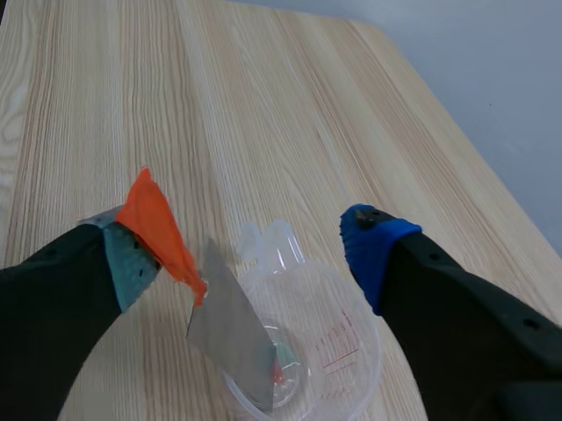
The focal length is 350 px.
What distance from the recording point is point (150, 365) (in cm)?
23.5

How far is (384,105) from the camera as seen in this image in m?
0.504

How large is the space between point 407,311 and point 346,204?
0.275 meters

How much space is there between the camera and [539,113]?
68.0cm

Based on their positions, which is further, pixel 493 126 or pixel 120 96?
pixel 493 126

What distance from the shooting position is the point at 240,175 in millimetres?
354

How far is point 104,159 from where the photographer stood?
32.0 centimetres

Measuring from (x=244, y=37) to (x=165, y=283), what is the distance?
15.62 inches

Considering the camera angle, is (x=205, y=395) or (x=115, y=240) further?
(x=205, y=395)

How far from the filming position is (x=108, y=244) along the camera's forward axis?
0.337 ft

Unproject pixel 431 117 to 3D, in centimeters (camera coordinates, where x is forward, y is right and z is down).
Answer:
(52.0, 22.1, -13.8)

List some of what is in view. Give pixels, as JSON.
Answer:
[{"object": "sheet", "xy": [229, 329]}, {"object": "beaker", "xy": [325, 352]}]

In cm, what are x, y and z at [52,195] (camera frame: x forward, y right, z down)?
(28.6, -19.7, -1.1)

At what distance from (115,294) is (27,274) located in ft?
0.116

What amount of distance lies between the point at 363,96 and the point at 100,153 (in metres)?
0.359

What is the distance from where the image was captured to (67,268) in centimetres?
8.6

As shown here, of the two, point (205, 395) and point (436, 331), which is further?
point (205, 395)

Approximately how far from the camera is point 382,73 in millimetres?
560
